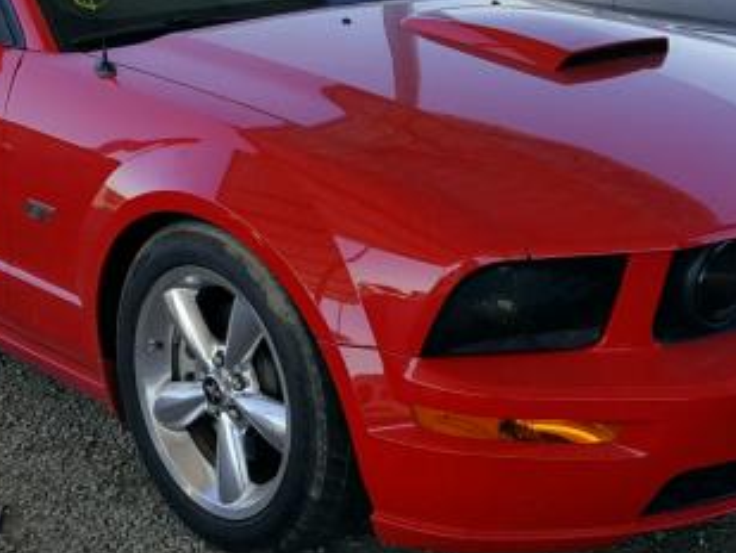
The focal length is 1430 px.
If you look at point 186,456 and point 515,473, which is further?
point 186,456

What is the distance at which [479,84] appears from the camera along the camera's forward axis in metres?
3.08

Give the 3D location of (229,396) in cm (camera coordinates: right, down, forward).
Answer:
(-29, 25, 297)

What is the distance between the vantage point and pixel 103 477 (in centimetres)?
347

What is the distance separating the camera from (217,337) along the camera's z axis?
2999 mm

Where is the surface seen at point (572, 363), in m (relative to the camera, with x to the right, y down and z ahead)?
(0.36, 0.15, 2.54)

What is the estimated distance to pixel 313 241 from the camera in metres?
2.65

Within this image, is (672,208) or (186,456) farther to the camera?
(186,456)

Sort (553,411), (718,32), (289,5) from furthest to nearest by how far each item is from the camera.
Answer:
(718,32) > (289,5) > (553,411)

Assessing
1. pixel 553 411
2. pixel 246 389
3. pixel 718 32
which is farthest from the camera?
pixel 718 32

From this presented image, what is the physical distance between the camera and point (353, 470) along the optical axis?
9.11ft

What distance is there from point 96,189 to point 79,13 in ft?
1.79

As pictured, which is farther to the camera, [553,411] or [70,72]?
[70,72]

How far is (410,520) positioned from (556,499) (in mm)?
279

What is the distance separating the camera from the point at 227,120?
290cm

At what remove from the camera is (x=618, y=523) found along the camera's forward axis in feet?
8.60

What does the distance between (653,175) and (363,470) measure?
0.78 m

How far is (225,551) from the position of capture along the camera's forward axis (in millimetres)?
3058

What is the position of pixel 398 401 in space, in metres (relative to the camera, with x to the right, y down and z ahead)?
(0.05, 0.22, 2.56)

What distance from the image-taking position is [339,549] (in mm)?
3166

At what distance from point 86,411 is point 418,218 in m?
1.60

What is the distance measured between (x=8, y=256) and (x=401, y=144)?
44.8 inches

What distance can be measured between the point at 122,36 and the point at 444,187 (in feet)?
3.55
